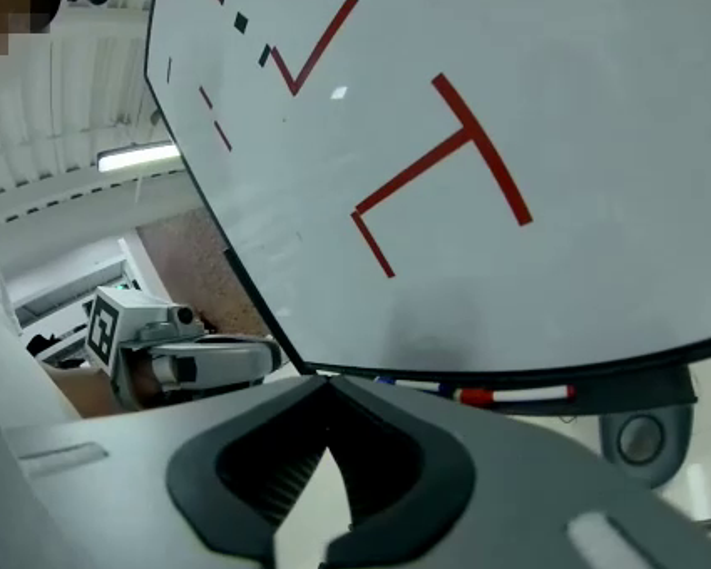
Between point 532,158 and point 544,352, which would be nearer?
point 532,158

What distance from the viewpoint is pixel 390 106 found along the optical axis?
0.559 feet

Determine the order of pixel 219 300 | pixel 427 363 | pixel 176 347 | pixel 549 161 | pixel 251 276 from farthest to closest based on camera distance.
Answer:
pixel 219 300, pixel 251 276, pixel 427 363, pixel 176 347, pixel 549 161

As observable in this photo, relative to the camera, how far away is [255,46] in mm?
200

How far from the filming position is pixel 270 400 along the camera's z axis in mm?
84

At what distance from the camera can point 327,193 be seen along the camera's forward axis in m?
0.263

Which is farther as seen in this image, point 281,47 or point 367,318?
point 367,318

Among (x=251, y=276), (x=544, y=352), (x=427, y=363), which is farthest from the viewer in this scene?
(x=251, y=276)

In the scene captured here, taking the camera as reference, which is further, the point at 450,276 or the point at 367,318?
the point at 367,318

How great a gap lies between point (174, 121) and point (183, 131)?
0.172 ft

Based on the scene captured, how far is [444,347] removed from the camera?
0.904ft

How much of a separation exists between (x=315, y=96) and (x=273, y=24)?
0.103m

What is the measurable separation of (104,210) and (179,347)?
9.621ft

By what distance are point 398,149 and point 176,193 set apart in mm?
3143

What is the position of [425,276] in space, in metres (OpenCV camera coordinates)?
(0.068, -0.007, 0.243)

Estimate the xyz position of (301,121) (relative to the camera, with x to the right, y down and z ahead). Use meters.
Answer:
(-0.055, -0.171, 0.227)

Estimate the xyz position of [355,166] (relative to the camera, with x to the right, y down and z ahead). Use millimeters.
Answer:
(1, -112, 223)

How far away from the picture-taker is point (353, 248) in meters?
0.283

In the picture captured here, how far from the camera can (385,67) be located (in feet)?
0.503

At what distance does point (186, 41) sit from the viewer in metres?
0.251

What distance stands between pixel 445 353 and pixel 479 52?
0.279 m

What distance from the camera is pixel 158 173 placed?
2.043m

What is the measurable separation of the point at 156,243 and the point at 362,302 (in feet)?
19.507
